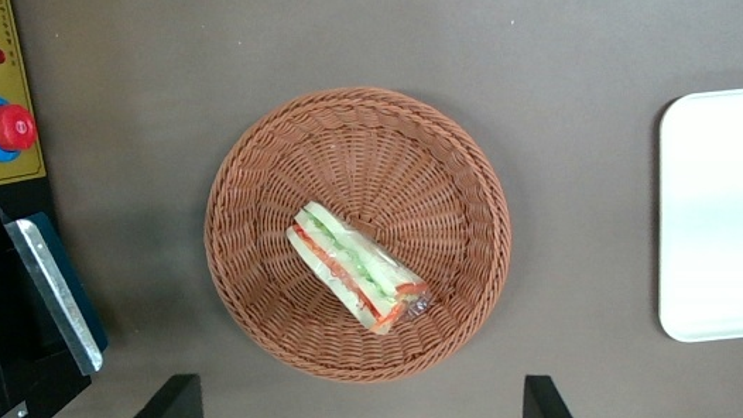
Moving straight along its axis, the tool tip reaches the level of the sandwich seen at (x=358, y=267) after 32 cm.
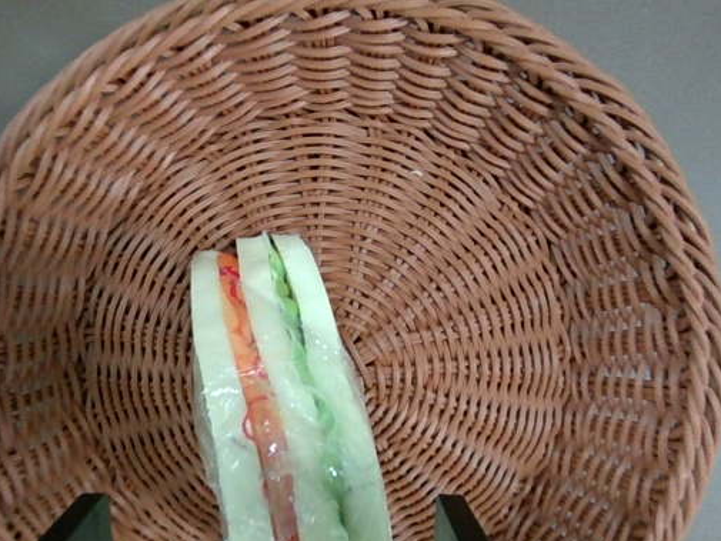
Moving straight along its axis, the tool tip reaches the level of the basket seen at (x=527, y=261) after 9 cm.
